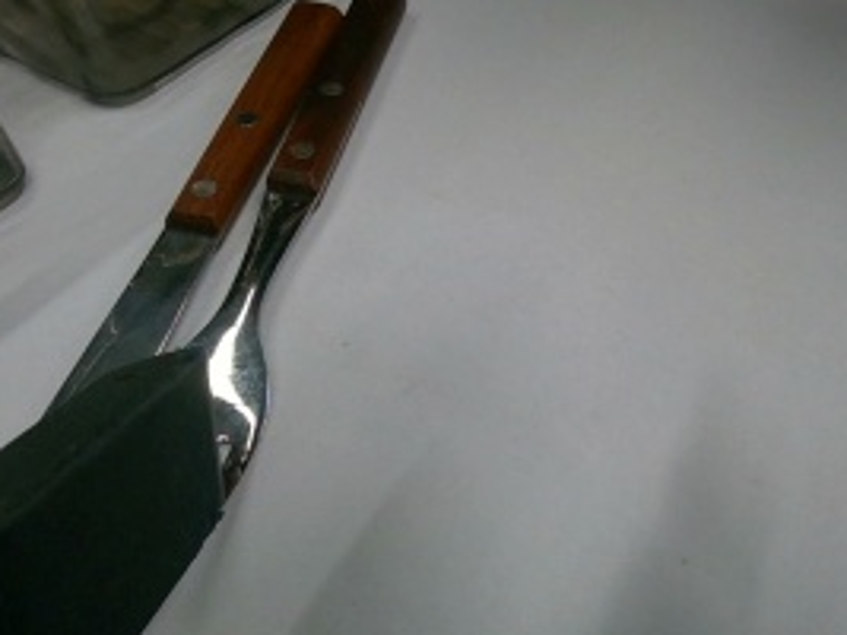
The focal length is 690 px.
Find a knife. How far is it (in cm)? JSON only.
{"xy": [128, 338], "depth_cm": 14.2}
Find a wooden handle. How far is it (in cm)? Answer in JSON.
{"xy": [217, 185], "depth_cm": 16.4}
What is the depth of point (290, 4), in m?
0.228
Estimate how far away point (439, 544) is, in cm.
12.7
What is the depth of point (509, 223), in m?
0.177
